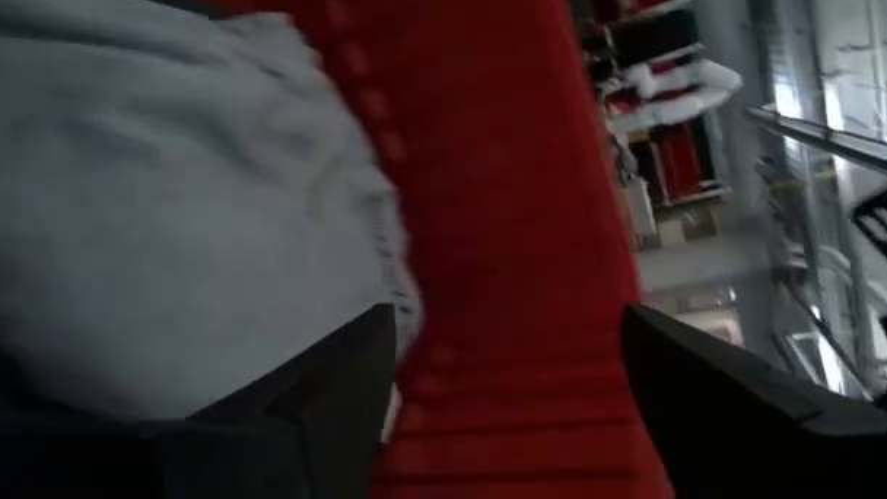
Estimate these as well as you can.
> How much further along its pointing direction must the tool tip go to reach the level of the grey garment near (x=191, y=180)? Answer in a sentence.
Along where the gripper points, the separation between its tips and the grey garment near (x=191, y=180) is 0.056 metres.
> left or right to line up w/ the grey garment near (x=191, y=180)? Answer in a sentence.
From the hand's current position, the grey garment near (x=191, y=180) is to the left.
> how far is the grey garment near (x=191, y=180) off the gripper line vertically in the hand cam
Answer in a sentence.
Measured in the wrist cam image, the grey garment near (x=191, y=180)'s vertical distance from the end effector's aim line is 0.021 metres up.
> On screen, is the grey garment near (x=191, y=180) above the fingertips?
Yes.
